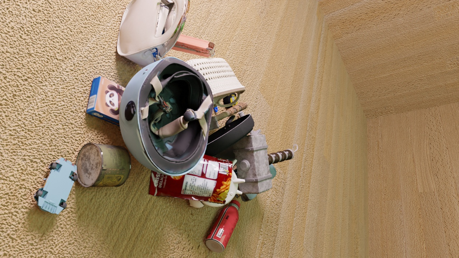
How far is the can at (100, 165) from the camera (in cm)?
68.8
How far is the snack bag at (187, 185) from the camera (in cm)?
86.7
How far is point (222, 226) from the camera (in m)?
0.99
